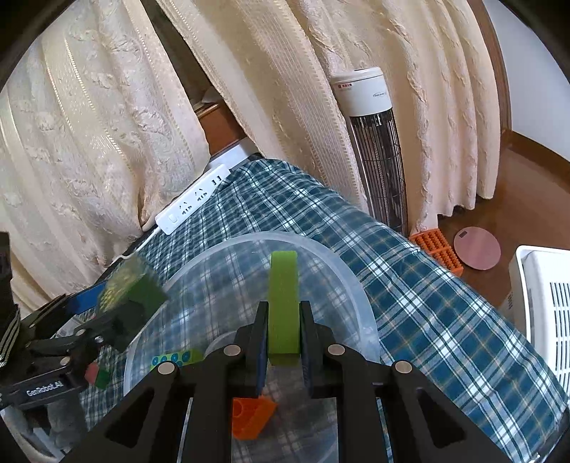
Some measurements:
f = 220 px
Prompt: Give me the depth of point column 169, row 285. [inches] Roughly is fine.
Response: Around 8 in.

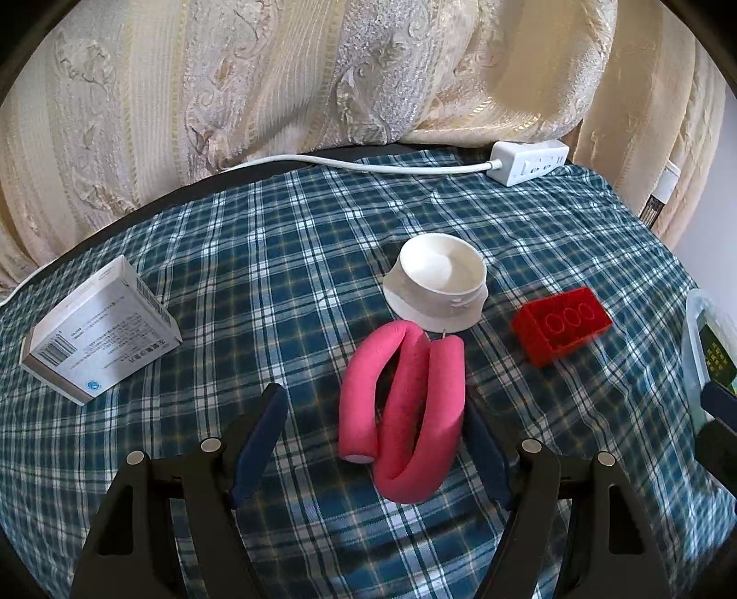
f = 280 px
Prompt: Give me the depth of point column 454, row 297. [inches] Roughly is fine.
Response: Around 5 in.

